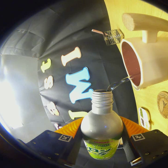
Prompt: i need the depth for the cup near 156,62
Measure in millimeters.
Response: ~40 millimeters.

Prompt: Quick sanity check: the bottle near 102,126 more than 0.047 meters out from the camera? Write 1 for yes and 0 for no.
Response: 1

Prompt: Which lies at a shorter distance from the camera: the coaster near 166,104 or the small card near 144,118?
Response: The coaster.

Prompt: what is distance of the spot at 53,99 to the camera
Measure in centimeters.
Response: ~94.6 centimeters.

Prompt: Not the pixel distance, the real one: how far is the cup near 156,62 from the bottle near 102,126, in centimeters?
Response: ~10.2 centimeters.

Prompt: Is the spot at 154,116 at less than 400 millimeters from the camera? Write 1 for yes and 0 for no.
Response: 1

